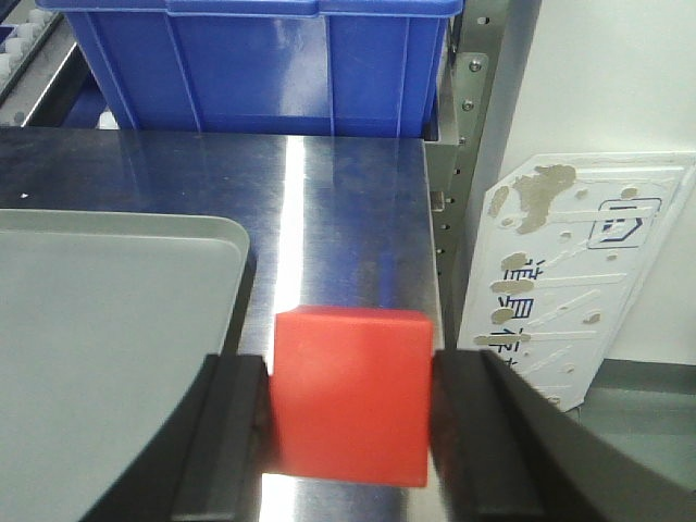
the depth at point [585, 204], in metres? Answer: 0.844 metres
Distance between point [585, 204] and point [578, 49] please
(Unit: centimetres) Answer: 24.7 centimetres
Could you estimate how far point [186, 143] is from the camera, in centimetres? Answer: 53.4 centimetres
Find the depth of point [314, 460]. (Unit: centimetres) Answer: 11.1 centimetres
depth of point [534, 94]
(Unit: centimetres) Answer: 74.4 centimetres
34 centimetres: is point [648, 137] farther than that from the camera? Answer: yes
